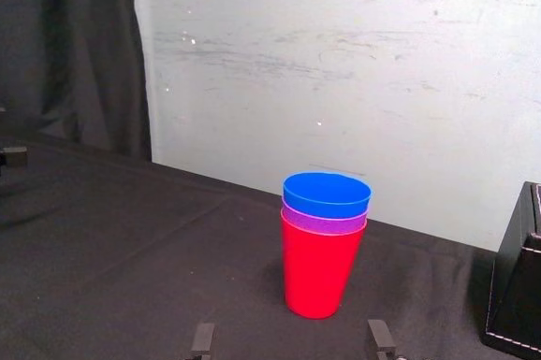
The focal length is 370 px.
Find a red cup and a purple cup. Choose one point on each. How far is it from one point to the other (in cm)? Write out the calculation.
Red cup: pixel (318, 259), depth ≈ 26.0 cm
Purple cup: pixel (311, 223), depth ≈ 25.1 cm
Gap across the image ≈ 2.6 cm
Depth gap = 26.0 - 25.1 = 0.9 cm
Total distance = √(gap across the image² + depth gap²) = √(2.6² + 0.9²) = 2.8 cm
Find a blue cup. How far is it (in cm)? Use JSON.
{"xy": [323, 189], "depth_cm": 29.0}
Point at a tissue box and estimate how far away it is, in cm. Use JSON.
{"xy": [524, 318], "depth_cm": 25.3}
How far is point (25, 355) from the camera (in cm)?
24.3
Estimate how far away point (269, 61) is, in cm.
74.9
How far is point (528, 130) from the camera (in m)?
0.587
